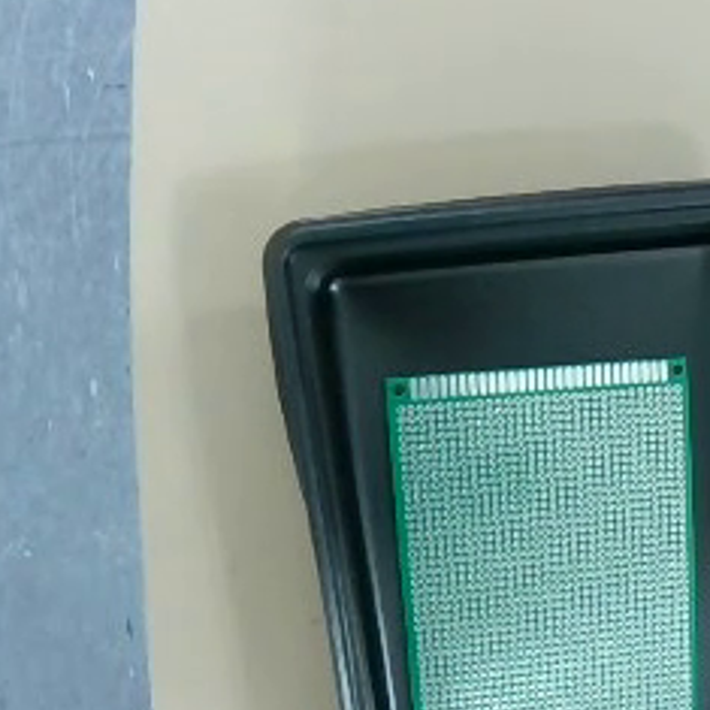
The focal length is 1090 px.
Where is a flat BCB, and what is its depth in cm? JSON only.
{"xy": [545, 587], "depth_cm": 28.8}
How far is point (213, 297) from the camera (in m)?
0.27
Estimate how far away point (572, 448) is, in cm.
28.2
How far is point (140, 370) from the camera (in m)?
0.27
